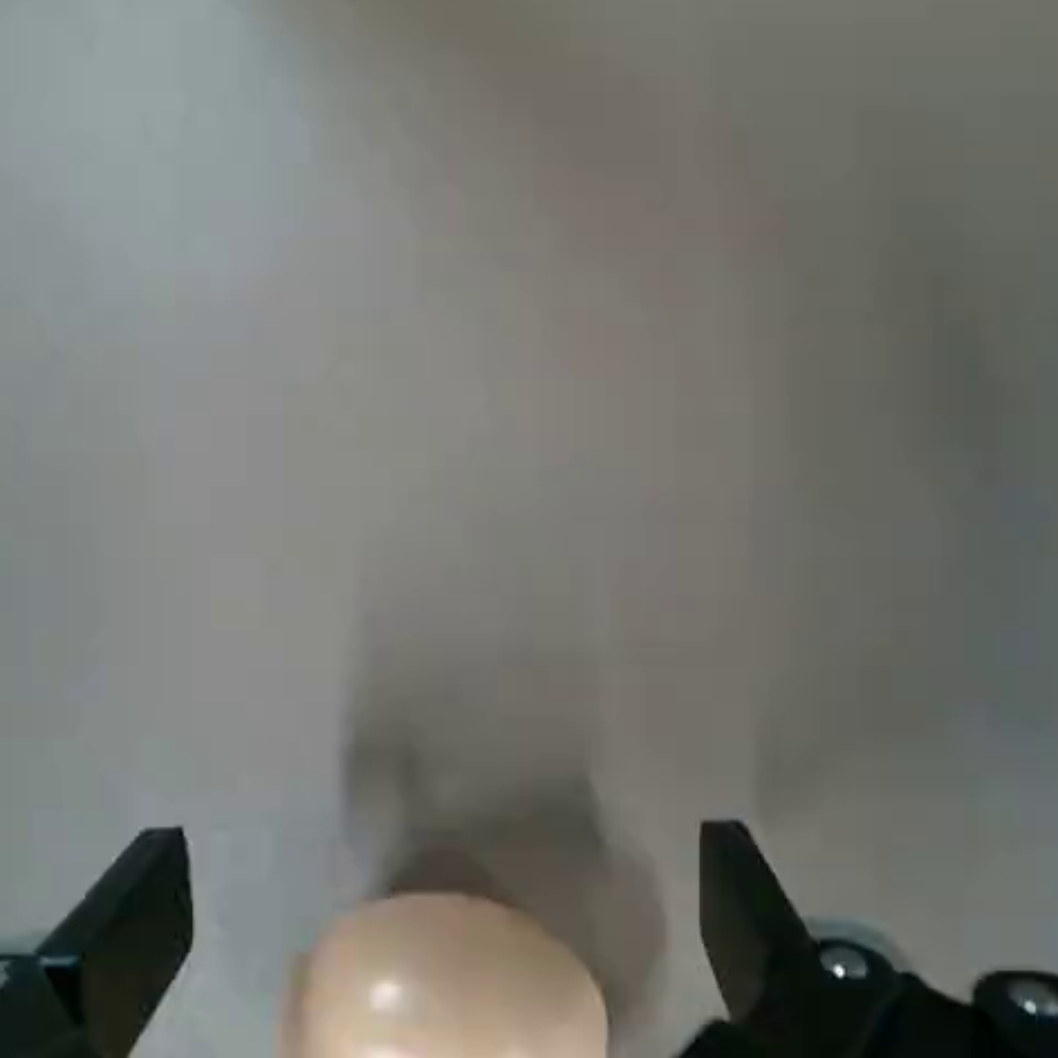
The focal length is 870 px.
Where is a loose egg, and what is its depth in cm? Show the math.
Location: (440, 980)
Endpoints: (297, 976), (592, 976)
Size in pixels = 592 - 297 = 295 px
Actual size: about 5.2 cm
Depth = focal length * actual size / size in pixels = 870 * 5.2 / 295 = 15.3 cm
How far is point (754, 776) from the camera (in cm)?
16.9
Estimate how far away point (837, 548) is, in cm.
17.4
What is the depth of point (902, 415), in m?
0.177
